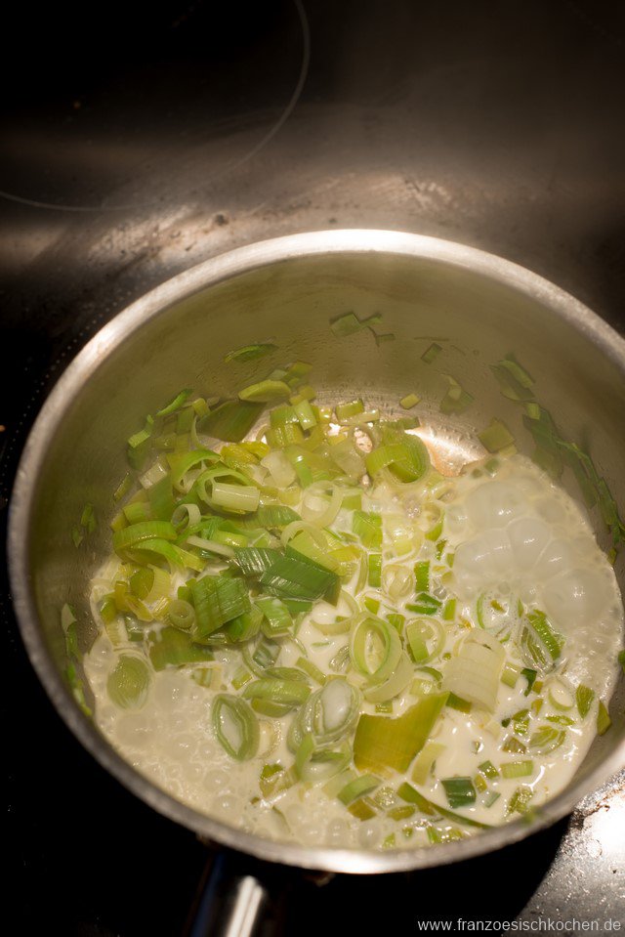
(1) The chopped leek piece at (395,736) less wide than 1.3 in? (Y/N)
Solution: Y
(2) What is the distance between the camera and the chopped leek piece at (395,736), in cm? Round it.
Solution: 27 cm
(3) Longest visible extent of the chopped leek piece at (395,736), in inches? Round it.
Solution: 1 in
